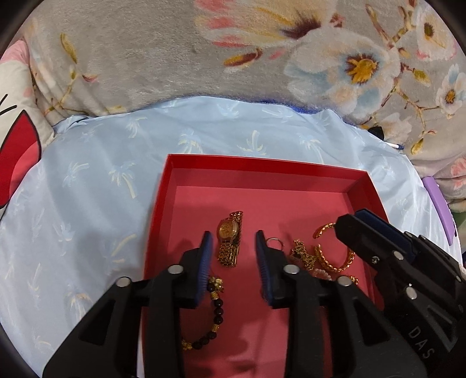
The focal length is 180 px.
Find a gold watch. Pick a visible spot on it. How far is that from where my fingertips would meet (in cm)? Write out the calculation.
Where the fingertips would meet: at (233, 235), depth: about 13.1 cm
Gold watch: at (229, 238), depth: about 15.9 cm
Forward = object depth - fingertip depth = 15.9 - 13.1 = 2.8 cm
Right of the fingertips: about -0.3 cm
Down from the fingertips: about 1.1 cm
Straight-line distance = sqrt(forward^2 + right^2 + down^2) = sqrt(2.8^2 + (-0.3)^2 + 1.1^2) = 3.0 cm
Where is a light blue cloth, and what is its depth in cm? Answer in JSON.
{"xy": [87, 188], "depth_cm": 16.5}
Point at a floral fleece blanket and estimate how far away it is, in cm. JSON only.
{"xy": [145, 52], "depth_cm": 18.0}
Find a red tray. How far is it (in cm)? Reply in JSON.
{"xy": [262, 161], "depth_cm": 17.2}
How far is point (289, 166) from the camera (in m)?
0.179
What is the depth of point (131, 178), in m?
0.184
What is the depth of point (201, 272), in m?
0.080
